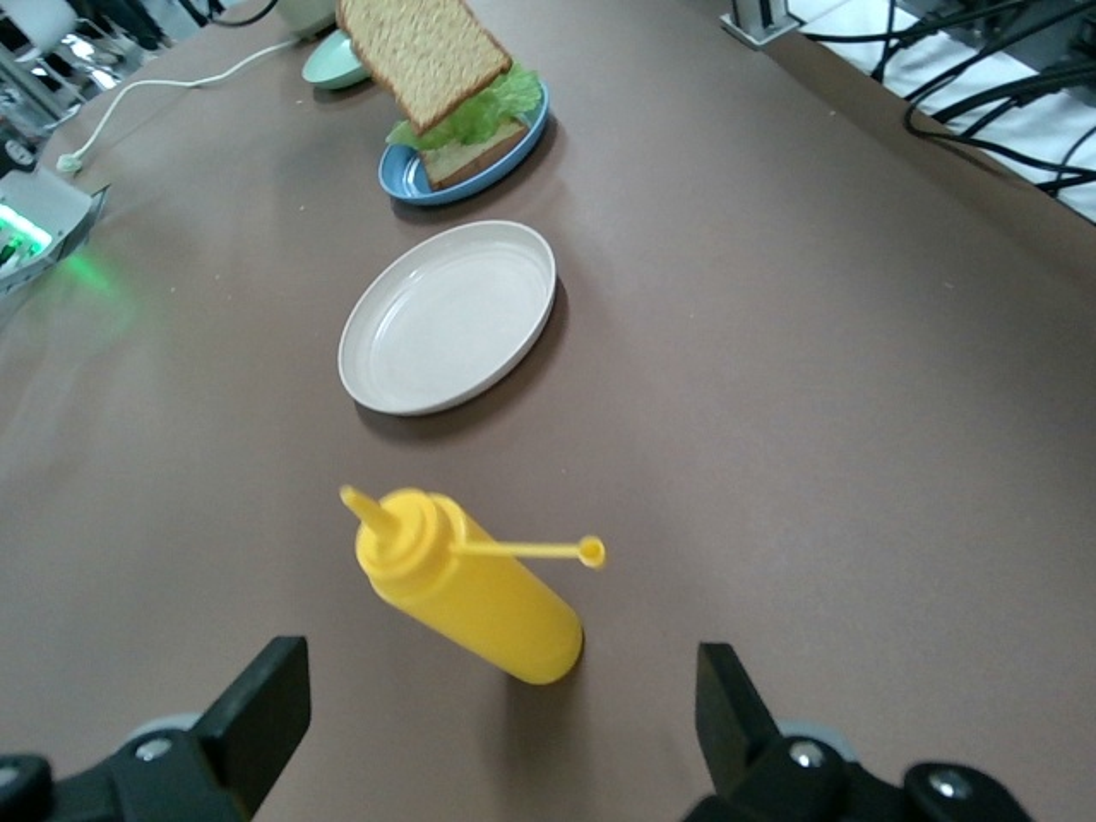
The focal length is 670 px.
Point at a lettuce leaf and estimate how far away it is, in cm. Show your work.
Location: (511, 95)
Edge pixels: (412, 146), (537, 83)
Apparent span = sqrt((537 - 412)**2 + (146 - 83)**2) = 140 px
Real span ~ 14.3 cm
Distance = focal length * real span / apparent span = 670 * 14.3 / 140 = 68.4 cm
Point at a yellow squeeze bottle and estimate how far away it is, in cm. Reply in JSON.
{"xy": [432, 564], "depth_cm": 25.4}
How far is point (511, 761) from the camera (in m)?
0.34
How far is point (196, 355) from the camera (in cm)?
69.7
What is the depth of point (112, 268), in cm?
92.6
